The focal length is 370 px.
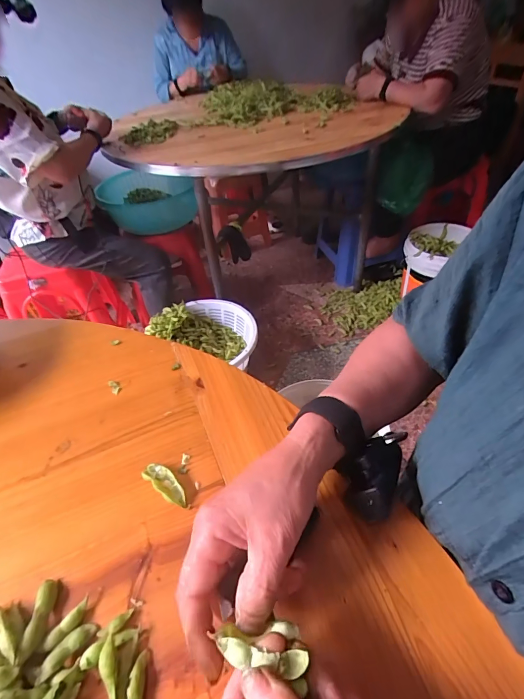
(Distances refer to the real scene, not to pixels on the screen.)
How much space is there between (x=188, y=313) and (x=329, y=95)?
120.4cm

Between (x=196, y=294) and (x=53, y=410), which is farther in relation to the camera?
(x=196, y=294)

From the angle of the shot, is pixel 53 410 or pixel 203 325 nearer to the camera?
pixel 53 410

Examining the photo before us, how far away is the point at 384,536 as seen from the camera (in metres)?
0.291

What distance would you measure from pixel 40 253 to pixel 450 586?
4.465 feet

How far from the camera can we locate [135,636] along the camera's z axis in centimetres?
25.4

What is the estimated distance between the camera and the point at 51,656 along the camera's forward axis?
244 millimetres

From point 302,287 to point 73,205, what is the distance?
3.627 feet

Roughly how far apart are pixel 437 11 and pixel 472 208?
886 mm

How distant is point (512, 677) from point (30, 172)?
1305mm

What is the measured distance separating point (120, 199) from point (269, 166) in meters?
0.805

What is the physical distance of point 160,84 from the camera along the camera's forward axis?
2.075 metres

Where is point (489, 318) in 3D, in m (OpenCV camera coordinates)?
(0.147, -0.020, 0.236)

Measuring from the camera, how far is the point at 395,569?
0.275 m

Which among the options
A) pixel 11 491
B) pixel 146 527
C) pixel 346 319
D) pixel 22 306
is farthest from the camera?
pixel 346 319

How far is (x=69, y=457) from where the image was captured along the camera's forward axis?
1.192ft

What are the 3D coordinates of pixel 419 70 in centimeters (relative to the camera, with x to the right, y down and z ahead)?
(73.0, -129.2, 169.2)

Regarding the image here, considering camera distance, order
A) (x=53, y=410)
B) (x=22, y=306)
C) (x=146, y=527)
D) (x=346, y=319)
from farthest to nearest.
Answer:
(x=346, y=319) → (x=22, y=306) → (x=53, y=410) → (x=146, y=527)

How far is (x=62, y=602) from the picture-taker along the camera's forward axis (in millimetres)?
275

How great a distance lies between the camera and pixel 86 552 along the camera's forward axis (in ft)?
0.984

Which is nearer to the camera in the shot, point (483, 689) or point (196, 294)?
point (483, 689)

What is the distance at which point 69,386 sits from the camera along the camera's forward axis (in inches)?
17.20

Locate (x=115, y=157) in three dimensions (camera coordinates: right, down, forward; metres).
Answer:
(-0.483, -0.634, 1.207)
